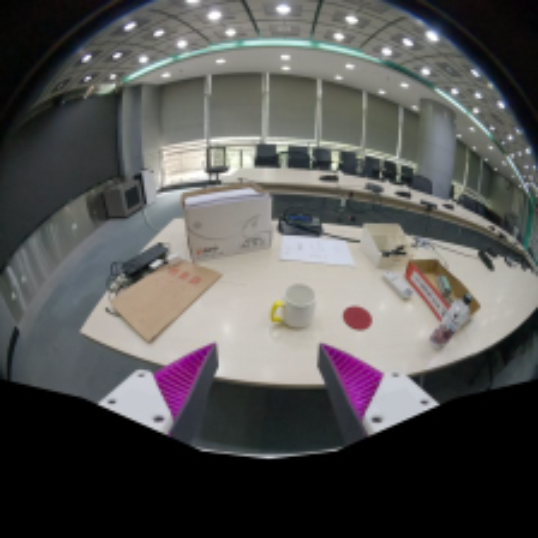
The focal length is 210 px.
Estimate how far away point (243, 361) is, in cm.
44.3
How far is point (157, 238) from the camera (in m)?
0.91
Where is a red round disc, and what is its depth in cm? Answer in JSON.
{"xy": [356, 318], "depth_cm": 55.2}
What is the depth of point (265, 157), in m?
4.31
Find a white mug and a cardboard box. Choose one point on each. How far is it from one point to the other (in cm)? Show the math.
White mug: at (299, 306), depth ≈ 48.1 cm
Cardboard box: at (231, 219), depth ≈ 71.2 cm
Difference in the image plane ≈ 32.7 cm
Depth difference = 71.2 - 48.1 = 23.1 cm
Total distance = √(difference in the image plane² + depth difference²) = √(32.7² + 23.1²) = 40.0 cm
